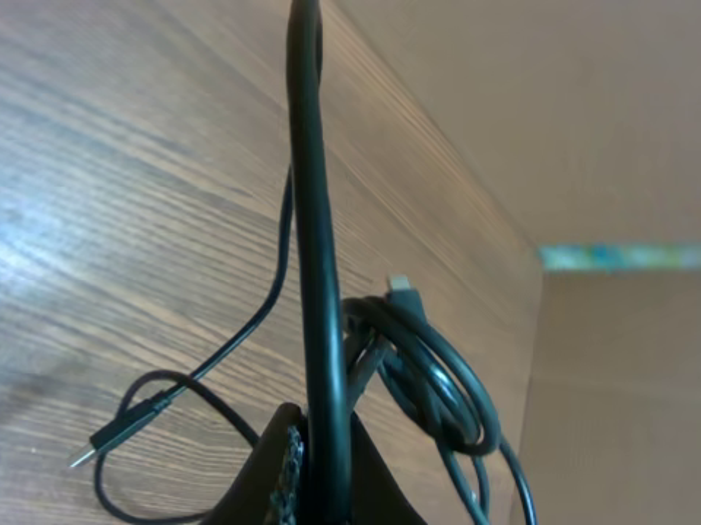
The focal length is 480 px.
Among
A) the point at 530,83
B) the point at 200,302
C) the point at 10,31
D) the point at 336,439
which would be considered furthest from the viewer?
the point at 530,83

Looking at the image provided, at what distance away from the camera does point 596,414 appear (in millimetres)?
806

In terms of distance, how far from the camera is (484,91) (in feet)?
1.94

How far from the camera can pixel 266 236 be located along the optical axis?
0.43 m

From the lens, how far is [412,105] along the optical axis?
62.6 cm

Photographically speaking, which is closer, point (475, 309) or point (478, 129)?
point (478, 129)

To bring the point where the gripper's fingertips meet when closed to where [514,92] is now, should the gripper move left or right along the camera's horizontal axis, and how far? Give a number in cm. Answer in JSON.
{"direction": "right", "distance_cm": 20.4}

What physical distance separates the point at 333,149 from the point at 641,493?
0.69 m

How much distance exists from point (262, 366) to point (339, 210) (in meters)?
0.18

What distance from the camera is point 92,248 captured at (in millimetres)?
316

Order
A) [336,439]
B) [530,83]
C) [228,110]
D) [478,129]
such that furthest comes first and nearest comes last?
[478,129], [530,83], [228,110], [336,439]

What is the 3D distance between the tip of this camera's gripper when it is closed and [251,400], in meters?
0.34

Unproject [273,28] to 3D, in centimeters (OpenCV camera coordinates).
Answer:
(-7.4, -22.4, 44.9)

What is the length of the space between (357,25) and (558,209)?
0.45m

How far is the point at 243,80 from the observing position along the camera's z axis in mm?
420

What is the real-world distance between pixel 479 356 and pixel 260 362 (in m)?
0.43

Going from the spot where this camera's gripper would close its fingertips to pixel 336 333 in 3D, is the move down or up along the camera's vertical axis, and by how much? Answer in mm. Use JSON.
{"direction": "up", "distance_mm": 21}

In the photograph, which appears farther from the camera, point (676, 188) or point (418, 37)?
point (676, 188)

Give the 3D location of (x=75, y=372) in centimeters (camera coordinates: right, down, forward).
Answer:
(-18.4, 7.4, 30.6)

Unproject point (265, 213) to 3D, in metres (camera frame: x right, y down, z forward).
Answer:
(-0.079, -0.045, 0.434)

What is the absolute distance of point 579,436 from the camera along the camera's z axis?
0.81m

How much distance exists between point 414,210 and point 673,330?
0.51 m

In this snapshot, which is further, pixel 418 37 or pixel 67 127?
pixel 418 37

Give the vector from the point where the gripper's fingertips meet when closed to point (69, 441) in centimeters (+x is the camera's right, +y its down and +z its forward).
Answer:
(-18.0, 8.5, 20.7)

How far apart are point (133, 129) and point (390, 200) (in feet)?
1.05

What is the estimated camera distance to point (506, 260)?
83.2 cm

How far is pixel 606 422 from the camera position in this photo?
2.604ft
